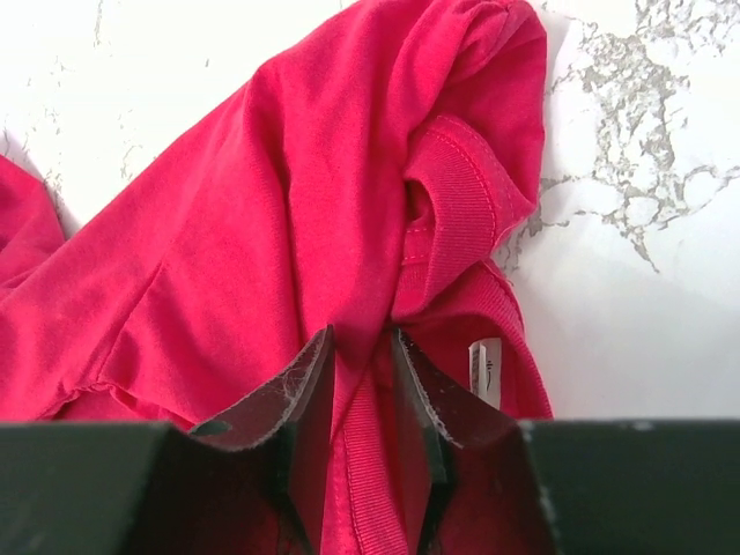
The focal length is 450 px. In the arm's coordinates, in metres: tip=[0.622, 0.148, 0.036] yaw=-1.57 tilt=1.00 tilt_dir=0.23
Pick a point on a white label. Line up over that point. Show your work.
White label: at (487, 349)
Going straight down, the gripper lands at: (362, 341)
Gap right in the picture ≈ 0.039 m
Gap up in the picture ≈ -0.002 m
Picture right, in the arm's axes = (cos(yaw), sin(yaw)) = (cos(-1.57), sin(-1.57)) = (0.001, -1.000)
Picture up, in the arm's axes = (-sin(yaw), cos(yaw)) = (1.000, 0.001)
Move = gap right × picture right + gap up × picture up = 0.039 × (0.001, -1.000) + (-0.002) × (1.000, 0.001) = (-0.002, -0.039) m
Goal = tip + move = (0.622, 0.148) + (-0.002, -0.039) = (0.620, 0.109) m
Length of the move = √((-0.002)² + (-0.039)²) = 0.039 m
Already lined up (within 0.02 m)? 0.039 ≥ 0.02, so no
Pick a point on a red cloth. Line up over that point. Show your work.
Red cloth: at (345, 195)
Going straight down, the gripper lands at: (362, 341)
Gap right in the picture ≈ 0.002 m
Gap up in the picture ≈ 0.044 m
Picture right, in the arm's axes = (cos(yaw), sin(yaw)) = (cos(-1.57), sin(-1.57)) = (0.001, -1.000)
Picture up, in the arm's axes = (-sin(yaw), cos(yaw)) = (1.000, 0.001)
Move = gap right × picture right + gap up × picture up = 0.002 × (0.001, -1.000) + 0.044 × (1.000, 0.001) = (0.044, -0.002) m
Goal = tip + move = (0.622, 0.148) + (0.044, -0.002) = (0.666, 0.146) m
Length of the move = √(0.044² + (-0.002)²) = 0.044 m
Already lined up (within 0.02 m)? 0.044 ≥ 0.02, so no
